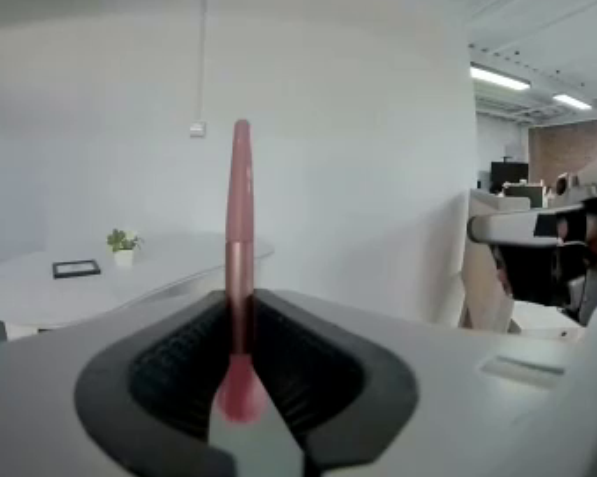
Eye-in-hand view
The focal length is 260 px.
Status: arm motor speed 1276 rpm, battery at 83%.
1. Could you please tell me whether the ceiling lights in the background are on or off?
The ceiling lights are on.
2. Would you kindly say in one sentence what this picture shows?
The picture shows a gripper holding a pink brush-like object in a bright indoor space with a white table and part of a robotic arm nearby.
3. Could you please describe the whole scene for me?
A dark gripper is holding a slim pink object, which looks like a makeup brush, in front of a pale wall. To the left, a white table holds a small potted plant and a dark-framed flat item. On the right, part of a robotic arm is visible, with a room with ceiling lights and a brick wall behind it.
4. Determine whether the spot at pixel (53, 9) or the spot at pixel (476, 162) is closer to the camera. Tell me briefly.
Should be the spot at pixel (53, 9).
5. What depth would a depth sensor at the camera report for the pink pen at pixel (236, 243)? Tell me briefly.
11.2cm or so.
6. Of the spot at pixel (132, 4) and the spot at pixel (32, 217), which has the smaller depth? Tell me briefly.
the spot at pixel (132, 4)
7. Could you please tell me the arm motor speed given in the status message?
1276 rpm
